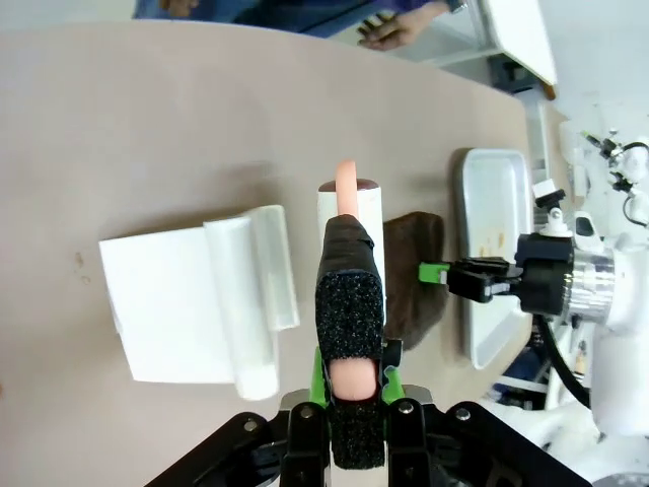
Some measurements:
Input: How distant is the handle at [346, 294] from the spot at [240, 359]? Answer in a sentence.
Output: The Euclidean distance from the spot at [240, 359] to the handle at [346, 294] measures 0.13 meters.
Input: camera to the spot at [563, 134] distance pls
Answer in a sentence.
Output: The estimated depth of the spot at [563, 134] from the camera is 1.88 meters.
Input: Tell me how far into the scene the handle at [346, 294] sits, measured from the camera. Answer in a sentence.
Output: The handle at [346, 294] is at a depth of 0.09 meters.
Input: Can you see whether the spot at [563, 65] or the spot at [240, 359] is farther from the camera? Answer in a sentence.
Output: Between the spot at [240, 359] and the spot at [563, 65], the one that lies farther from the camera is the spot at [563, 65].
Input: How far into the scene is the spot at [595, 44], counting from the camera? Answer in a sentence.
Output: The image puts the spot at [595, 44] at a depth of 2.23 meters.
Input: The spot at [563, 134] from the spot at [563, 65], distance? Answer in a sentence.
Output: Measured in 3D, the distance from the spot at [563, 134] to the spot at [563, 65] is 1.36 meters.
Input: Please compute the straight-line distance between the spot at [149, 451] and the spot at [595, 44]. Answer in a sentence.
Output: The estimated distance from the spot at [595, 44] to the spot at [149, 451] is 3.76 meters.
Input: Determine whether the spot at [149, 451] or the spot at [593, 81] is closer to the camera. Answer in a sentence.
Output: Of the spot at [149, 451] and the spot at [593, 81], the one in front from the camera's view is the spot at [149, 451].
